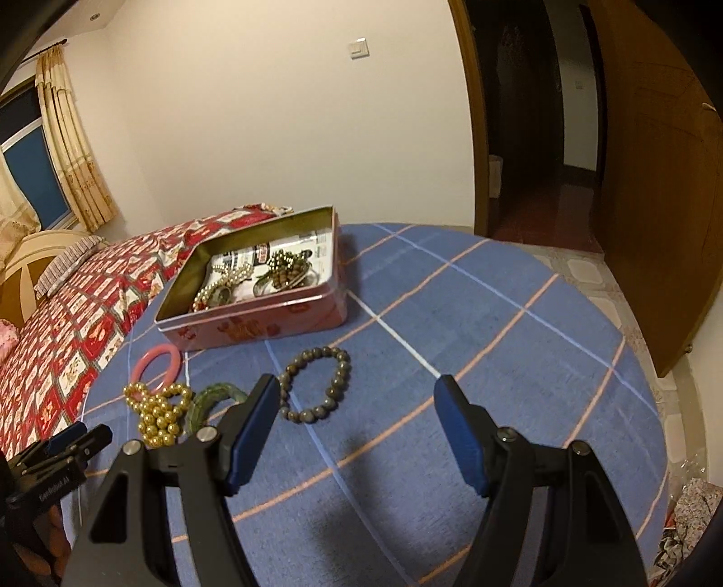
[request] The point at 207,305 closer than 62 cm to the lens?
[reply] Yes.
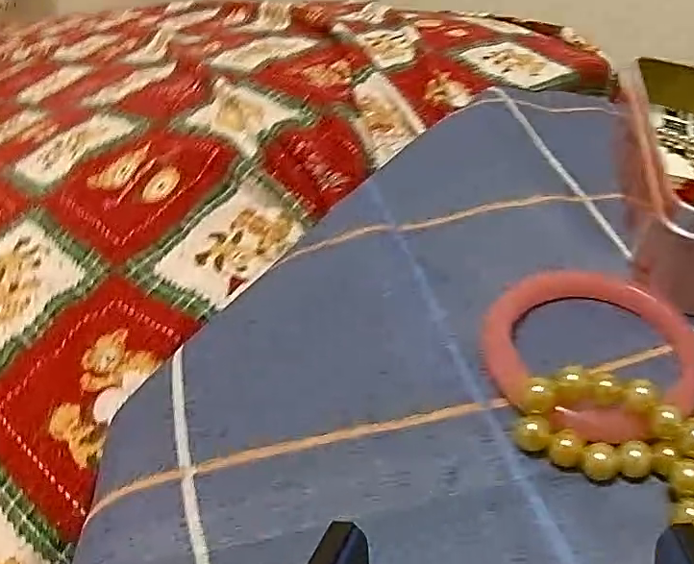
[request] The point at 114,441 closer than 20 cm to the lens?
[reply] Yes.
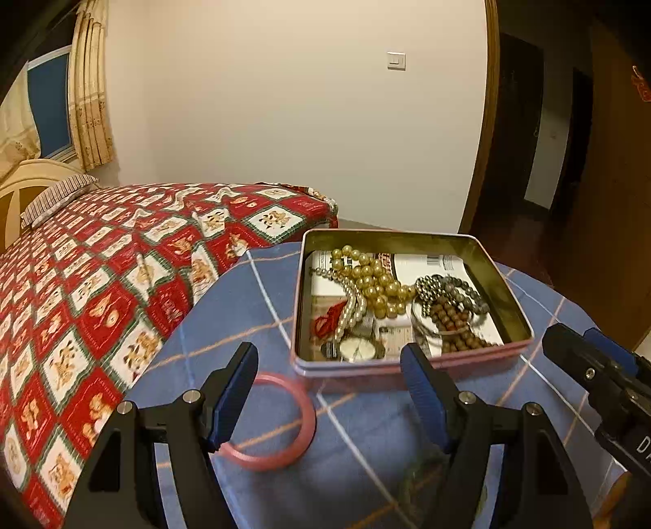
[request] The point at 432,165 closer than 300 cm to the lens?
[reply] Yes.
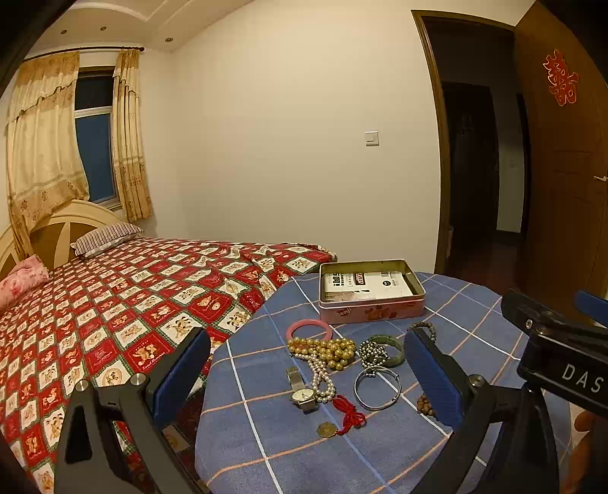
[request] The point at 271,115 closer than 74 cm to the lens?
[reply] No.
